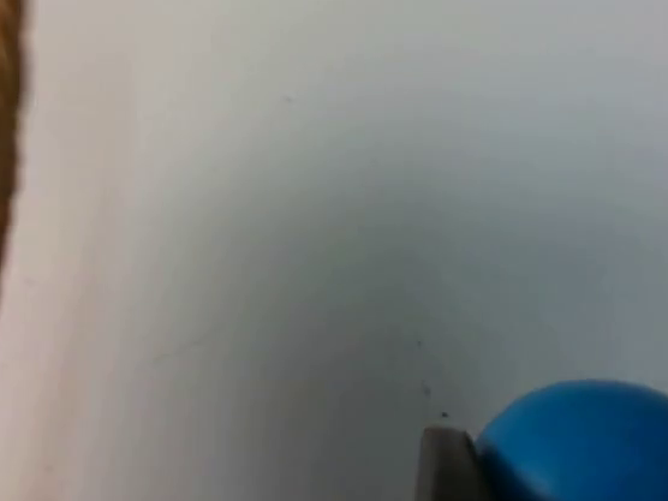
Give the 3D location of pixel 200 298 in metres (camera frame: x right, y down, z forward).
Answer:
(-0.061, 0.022, 0.330)

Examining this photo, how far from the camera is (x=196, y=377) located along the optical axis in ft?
1.047

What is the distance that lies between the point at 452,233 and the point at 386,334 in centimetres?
5.5

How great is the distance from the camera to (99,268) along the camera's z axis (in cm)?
33.8

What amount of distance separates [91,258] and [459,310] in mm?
170

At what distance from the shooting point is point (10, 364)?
32.4cm

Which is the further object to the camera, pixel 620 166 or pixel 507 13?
pixel 507 13

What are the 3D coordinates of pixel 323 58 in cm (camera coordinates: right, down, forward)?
(-0.5, -9.3, 36.1)

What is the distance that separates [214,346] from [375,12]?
18.0 cm

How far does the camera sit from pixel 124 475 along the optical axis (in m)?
0.309

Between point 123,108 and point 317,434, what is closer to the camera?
point 317,434

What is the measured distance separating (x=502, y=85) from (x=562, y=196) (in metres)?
0.060

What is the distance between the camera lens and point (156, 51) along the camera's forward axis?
37.1 centimetres

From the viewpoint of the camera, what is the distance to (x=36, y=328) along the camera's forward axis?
330 millimetres

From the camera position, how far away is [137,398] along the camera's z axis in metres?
0.319

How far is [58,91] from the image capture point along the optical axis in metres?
0.363

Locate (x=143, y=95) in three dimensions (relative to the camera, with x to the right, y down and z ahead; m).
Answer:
(-0.093, -0.076, 0.364)

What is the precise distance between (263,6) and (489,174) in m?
0.142

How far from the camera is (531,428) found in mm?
108

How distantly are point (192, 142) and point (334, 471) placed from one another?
0.168 m
